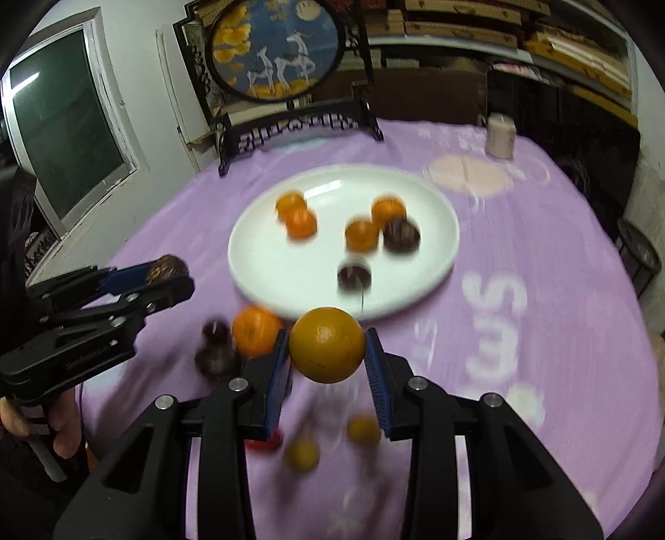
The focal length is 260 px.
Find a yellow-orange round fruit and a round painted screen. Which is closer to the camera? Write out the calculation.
Yellow-orange round fruit: pixel (326, 345), depth: about 10.5 cm
Round painted screen: pixel (274, 55), depth: about 40.3 cm
Compare the depths: 10.5 < 40.3
Answer: yellow-orange round fruit
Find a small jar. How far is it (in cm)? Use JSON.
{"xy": [501, 135], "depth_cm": 37.0}
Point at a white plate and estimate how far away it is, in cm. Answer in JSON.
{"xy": [445, 248], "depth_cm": 23.3}
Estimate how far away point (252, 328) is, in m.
0.196
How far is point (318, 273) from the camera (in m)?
0.265
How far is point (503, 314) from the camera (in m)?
0.197
